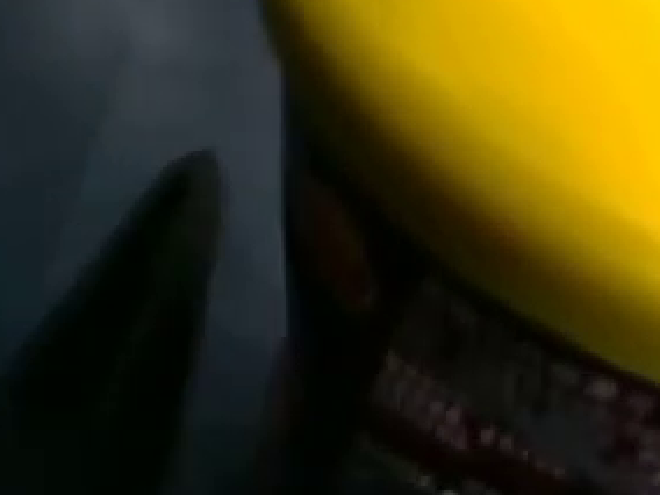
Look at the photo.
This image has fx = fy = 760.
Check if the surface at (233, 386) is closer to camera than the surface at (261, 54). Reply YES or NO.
YES

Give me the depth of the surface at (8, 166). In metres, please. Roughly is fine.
0.27 meters, roughly.

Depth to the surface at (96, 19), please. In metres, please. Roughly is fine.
0.31 meters from the camera.

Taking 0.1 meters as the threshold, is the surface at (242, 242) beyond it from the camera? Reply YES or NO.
YES

